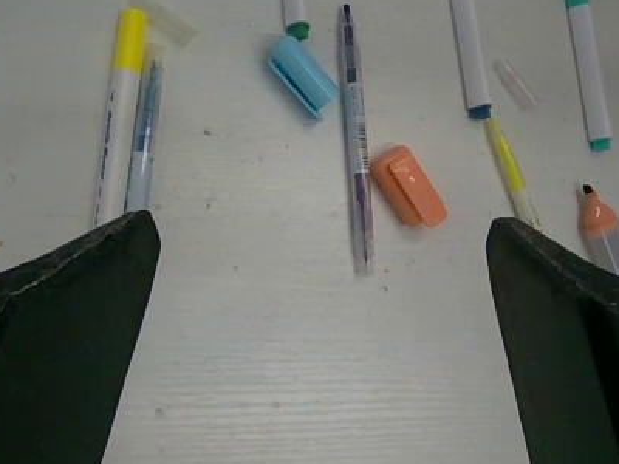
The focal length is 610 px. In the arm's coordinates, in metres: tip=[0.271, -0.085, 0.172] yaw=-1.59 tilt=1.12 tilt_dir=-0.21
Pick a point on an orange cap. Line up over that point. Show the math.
Orange cap: pixel (395, 170)
Spot straight below the gripper: (212, 255)
Offset right in the picture ≈ 0.088 m
Offset up in the picture ≈ 0.045 m
Picture right, in the arm's axes = (cos(yaw), sin(yaw)) = (cos(-1.59), sin(-1.59)) = (-0.019, -1.000)
Picture up, in the arm's axes = (-sin(yaw), cos(yaw)) = (1.000, -0.019)
Move = offset right × picture right + offset up × picture up = 0.088 × (-0.019, -1.000) + 0.045 × (1.000, -0.019) = (0.043, -0.089) m
Goal = tip + move = (0.271, -0.085) + (0.043, -0.089) = (0.314, -0.174) m
Distance to move = √(0.043² + (-0.089)²) = 0.099 m
Lined up already (within 0.02 m)? 0.099 ≥ 0.02, so no
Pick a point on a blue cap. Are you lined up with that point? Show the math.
Blue cap: pixel (293, 62)
Spot straight below the gripper: (212, 255)
Offset right in the picture ≈ 0.031 m
Offset up in the picture ≈ 0.095 m
Picture right, in the arm's axes = (cos(yaw), sin(yaw)) = (cos(-1.59), sin(-1.59)) = (-0.019, -1.000)
Picture up, in the arm's axes = (-sin(yaw), cos(yaw)) = (1.000, -0.019)
Move = offset right × picture right + offset up × picture up = 0.031 × (-0.019, -1.000) + 0.095 × (1.000, -0.019) = (0.094, -0.033) m
Goal = tip + move = (0.271, -0.085) + (0.094, -0.033) = (0.365, -0.118) m
Distance to move = √(0.094² + (-0.033)²) = 0.100 m
Lined up (within 0.02 m)? 0.100 ≥ 0.02, so no
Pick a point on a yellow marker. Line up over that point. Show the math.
Yellow marker: pixel (509, 169)
Spot straight below the gripper: (212, 255)
Offset right in the picture ≈ 0.166 m
Offset up in the picture ≈ 0.052 m
Picture right, in the arm's axes = (cos(yaw), sin(yaw)) = (cos(-1.59), sin(-1.59)) = (-0.019, -1.000)
Picture up, in the arm's axes = (-sin(yaw), cos(yaw)) = (1.000, -0.019)
Move = offset right × picture right + offset up × picture up = 0.166 × (-0.019, -1.000) + 0.052 × (1.000, -0.019) = (0.049, -0.167) m
Goal = tip + move = (0.271, -0.085) + (0.049, -0.167) = (0.320, -0.252) m
Distance to move = √(0.049² + (-0.167)²) = 0.174 m
Lined up already (within 0.02 m)? 0.174 ≥ 0.02, so no
